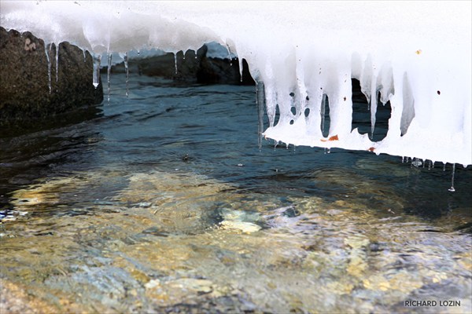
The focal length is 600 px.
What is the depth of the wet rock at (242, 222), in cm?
297.9
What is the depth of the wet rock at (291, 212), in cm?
311.5
